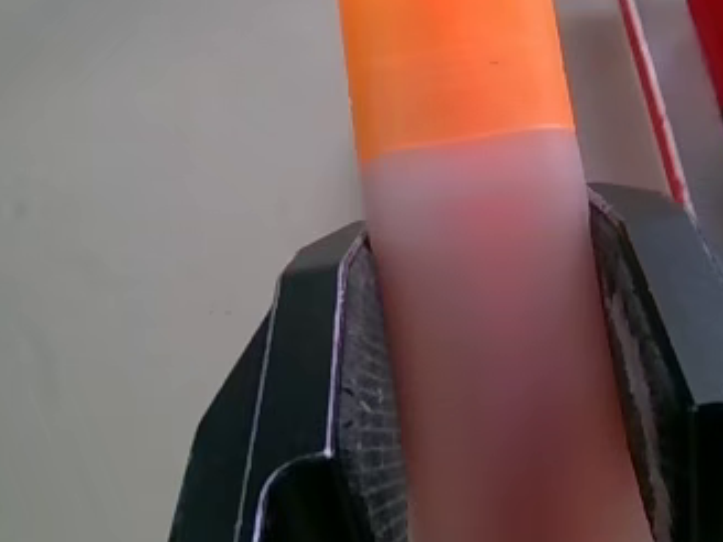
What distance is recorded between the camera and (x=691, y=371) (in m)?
0.07

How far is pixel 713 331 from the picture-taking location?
0.07 m

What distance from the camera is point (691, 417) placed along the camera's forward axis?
6.3cm

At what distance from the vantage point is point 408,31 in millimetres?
95

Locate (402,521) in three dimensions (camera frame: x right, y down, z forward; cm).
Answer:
(0.4, 2.4, 8.6)

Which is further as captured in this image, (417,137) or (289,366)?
(417,137)

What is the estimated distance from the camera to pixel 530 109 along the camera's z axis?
9.3 centimetres

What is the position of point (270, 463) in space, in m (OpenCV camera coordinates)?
(-0.007, 0.014, 0.066)

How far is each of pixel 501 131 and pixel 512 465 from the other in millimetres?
35

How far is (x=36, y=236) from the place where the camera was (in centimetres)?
18.6

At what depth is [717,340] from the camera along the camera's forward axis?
66 mm

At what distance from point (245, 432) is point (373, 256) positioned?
0.03 m

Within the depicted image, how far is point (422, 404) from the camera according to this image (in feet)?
0.30

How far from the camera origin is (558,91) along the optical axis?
0.10 metres

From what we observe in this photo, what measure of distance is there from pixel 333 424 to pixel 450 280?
29mm

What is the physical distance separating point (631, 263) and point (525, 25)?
33mm

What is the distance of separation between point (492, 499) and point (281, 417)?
30 mm

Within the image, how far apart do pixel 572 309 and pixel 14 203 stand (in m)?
0.14

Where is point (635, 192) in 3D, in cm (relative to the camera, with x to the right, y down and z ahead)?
(2.9, -0.8, 9.2)
